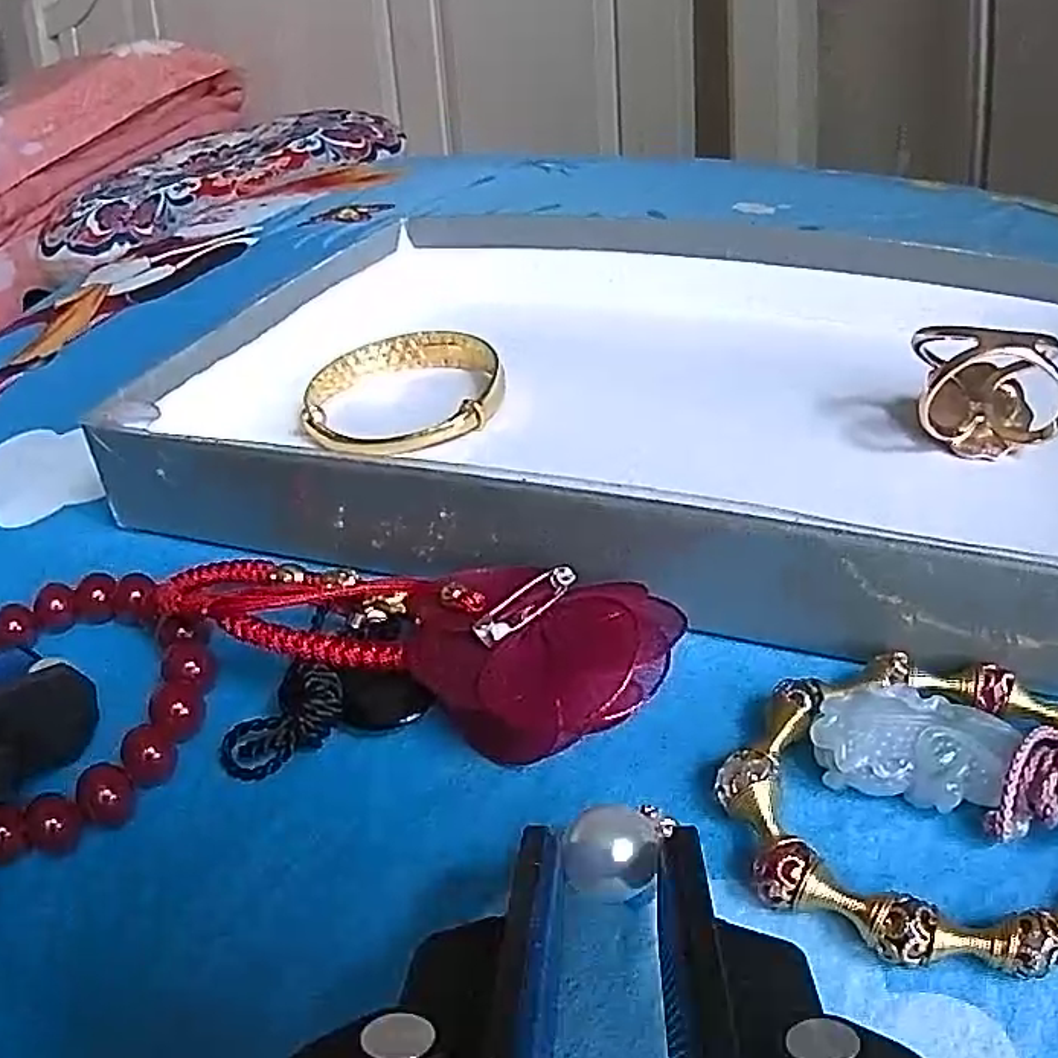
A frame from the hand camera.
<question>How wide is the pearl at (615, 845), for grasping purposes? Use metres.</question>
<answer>0.012 m</answer>
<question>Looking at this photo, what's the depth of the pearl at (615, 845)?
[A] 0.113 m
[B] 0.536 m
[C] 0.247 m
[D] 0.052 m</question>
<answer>[A] 0.113 m</answer>
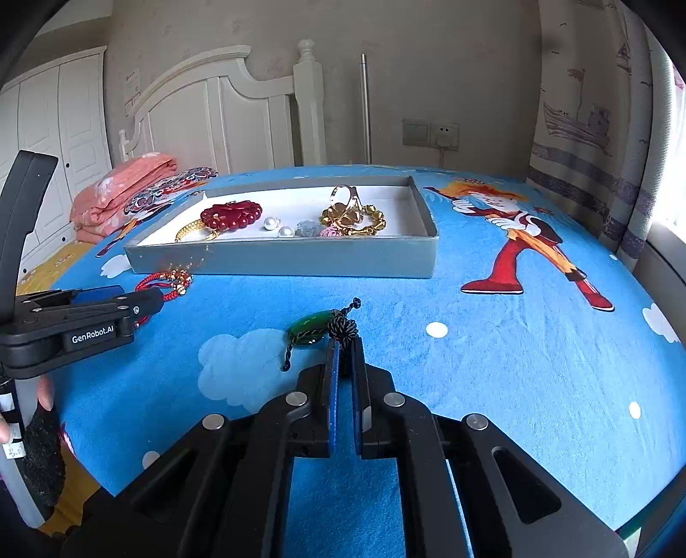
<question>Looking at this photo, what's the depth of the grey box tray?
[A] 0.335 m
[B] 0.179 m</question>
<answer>[B] 0.179 m</answer>
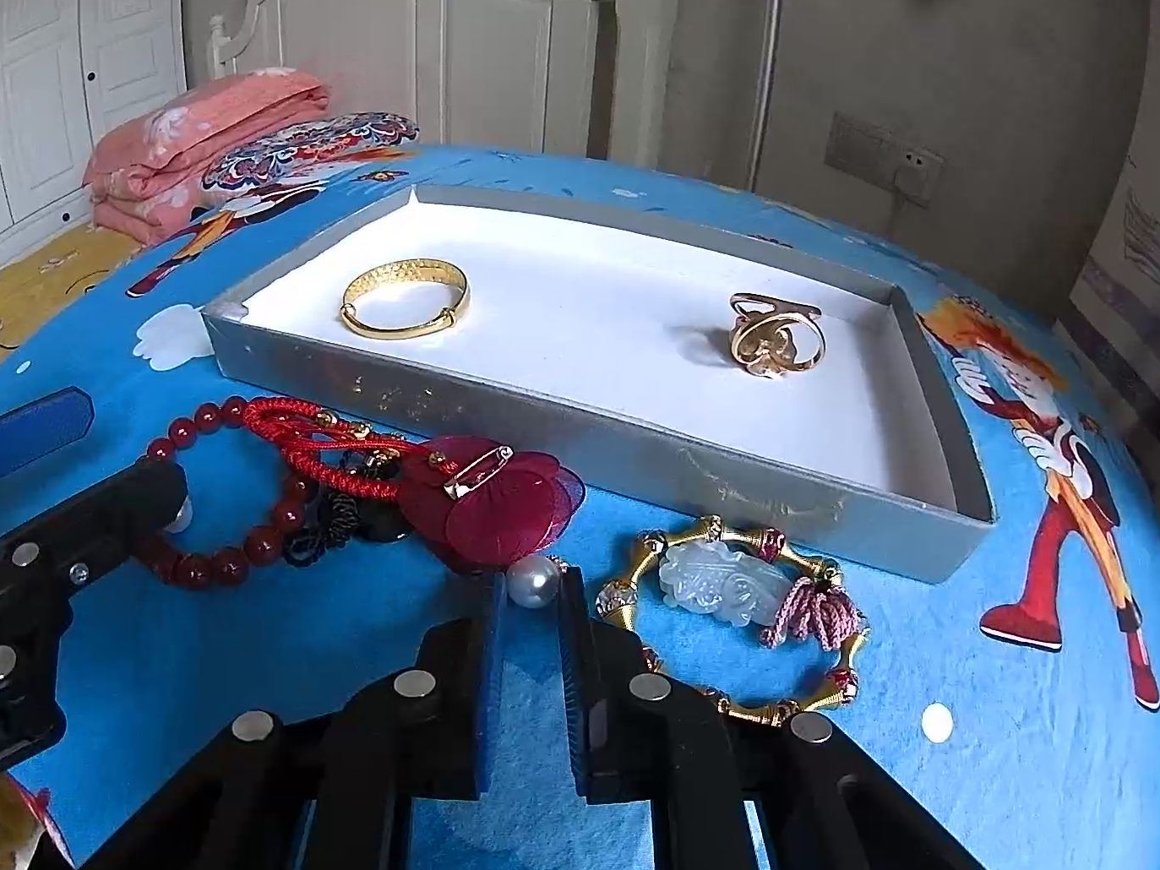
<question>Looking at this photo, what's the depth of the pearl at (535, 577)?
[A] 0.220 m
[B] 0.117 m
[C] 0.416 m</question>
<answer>[B] 0.117 m</answer>
